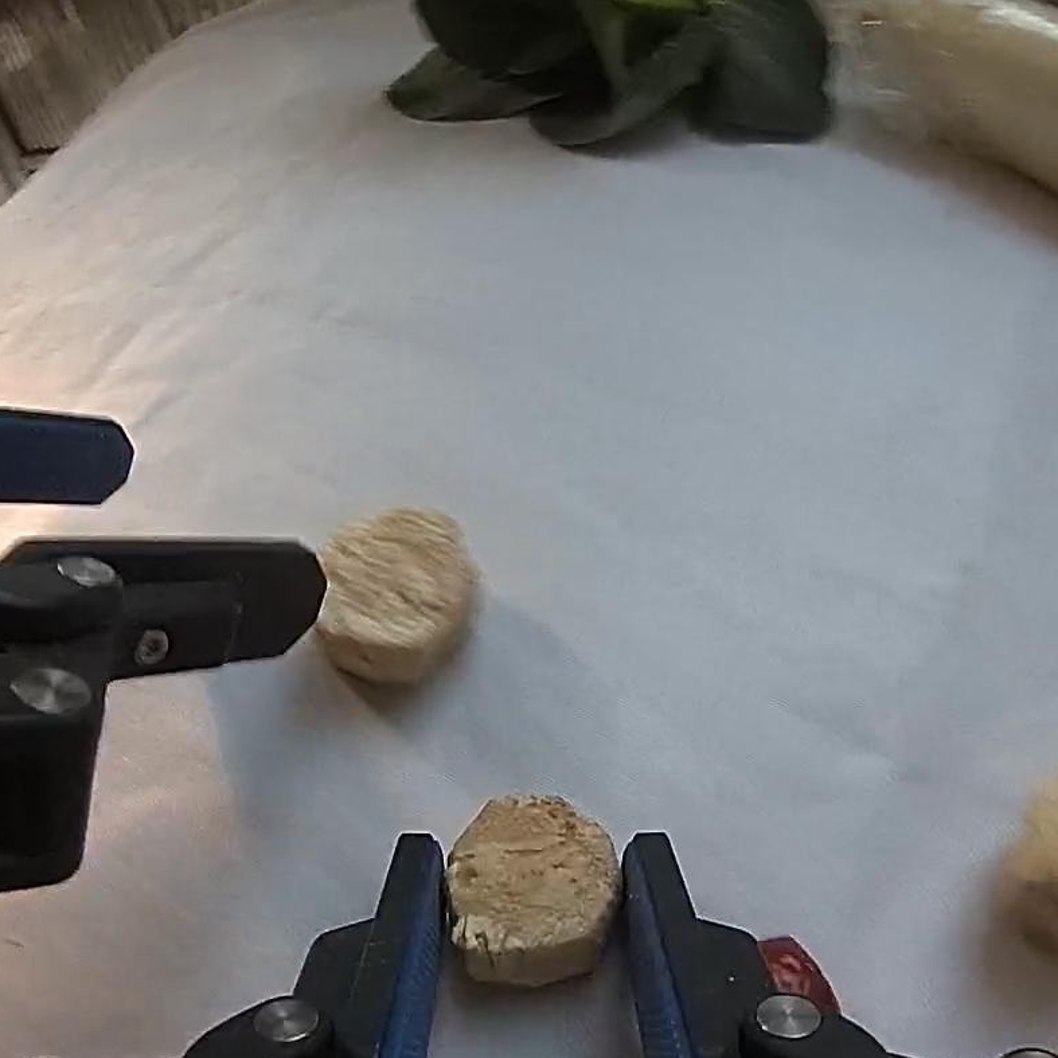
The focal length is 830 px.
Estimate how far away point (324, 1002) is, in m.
0.084
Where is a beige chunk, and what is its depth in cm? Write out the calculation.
Position in the image: (535, 877)
Edges: (533, 796), (533, 986)
Span in pixels = 986 − 796 = 190 px
True span ≈ 2.8 cm
Depth = focal length × true span / span in pixels = 830 × 2.8 / 190 = 12.2 cm
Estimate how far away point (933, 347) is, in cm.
16.9
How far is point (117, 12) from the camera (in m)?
0.543
